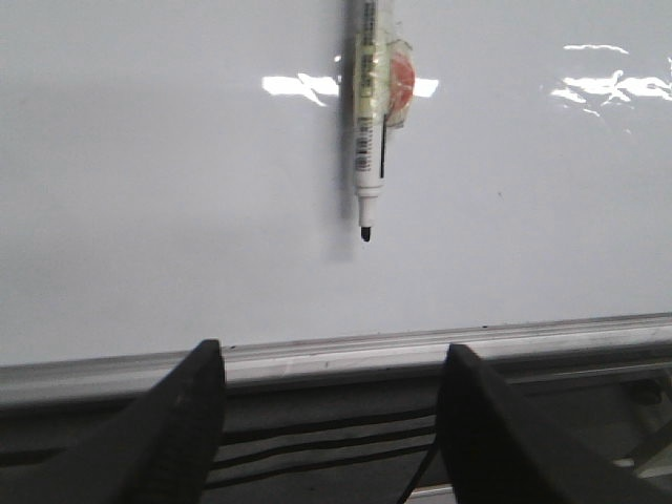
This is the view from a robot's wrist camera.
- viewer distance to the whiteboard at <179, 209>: 244mm
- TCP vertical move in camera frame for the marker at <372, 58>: up
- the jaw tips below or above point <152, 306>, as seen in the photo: below
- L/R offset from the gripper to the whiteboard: 72mm left
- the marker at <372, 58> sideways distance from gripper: 18mm right
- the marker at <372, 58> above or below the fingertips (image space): above
